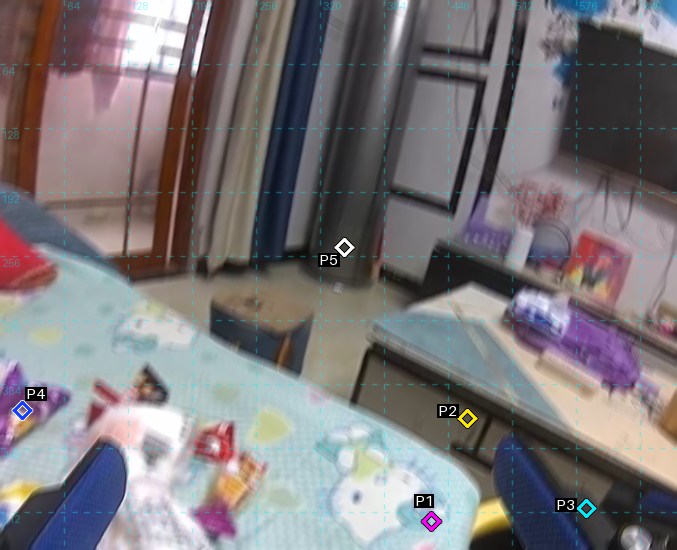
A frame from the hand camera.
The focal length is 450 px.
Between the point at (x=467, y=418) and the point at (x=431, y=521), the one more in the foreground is the point at (x=431, y=521).
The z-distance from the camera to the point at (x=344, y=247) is 250.5 cm.
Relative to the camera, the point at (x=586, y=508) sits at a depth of 7.8 cm.
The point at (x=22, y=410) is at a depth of 25.0 cm.
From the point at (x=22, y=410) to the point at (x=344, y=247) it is 228.2 cm.
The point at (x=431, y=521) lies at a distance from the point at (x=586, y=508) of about 23.4 cm.
